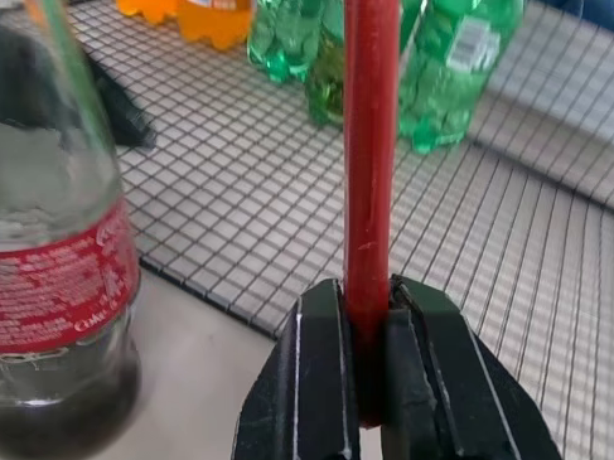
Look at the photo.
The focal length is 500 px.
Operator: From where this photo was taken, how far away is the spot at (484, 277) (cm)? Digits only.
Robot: 29.7
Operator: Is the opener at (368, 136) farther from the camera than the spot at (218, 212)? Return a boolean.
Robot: False
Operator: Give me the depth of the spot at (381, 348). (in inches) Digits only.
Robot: 3.1
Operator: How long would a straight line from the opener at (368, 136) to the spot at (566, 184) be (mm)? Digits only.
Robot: 390
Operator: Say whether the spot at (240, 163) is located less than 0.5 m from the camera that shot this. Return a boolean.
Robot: True
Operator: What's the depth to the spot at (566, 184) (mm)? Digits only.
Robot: 402
